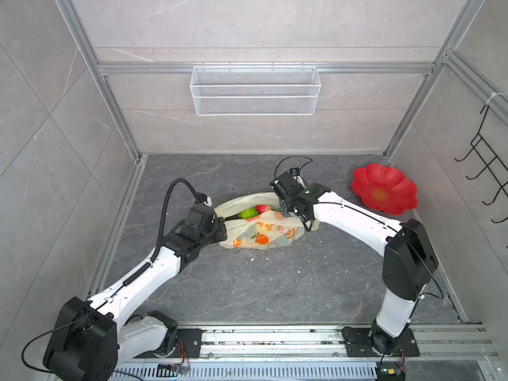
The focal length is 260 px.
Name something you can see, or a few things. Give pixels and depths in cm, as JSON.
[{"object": "white wire mesh basket", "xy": [229, 87], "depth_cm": 98.7}]
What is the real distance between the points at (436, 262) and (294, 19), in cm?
75.9
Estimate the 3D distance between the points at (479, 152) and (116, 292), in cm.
100.5
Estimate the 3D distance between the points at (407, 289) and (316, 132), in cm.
80.4
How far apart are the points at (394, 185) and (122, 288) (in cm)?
106.2
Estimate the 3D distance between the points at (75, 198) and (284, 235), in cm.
69.5
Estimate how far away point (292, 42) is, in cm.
88.0
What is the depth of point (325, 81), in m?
0.998
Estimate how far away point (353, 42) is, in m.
0.887
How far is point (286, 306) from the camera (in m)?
0.819
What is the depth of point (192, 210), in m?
0.642
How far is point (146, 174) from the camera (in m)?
1.165
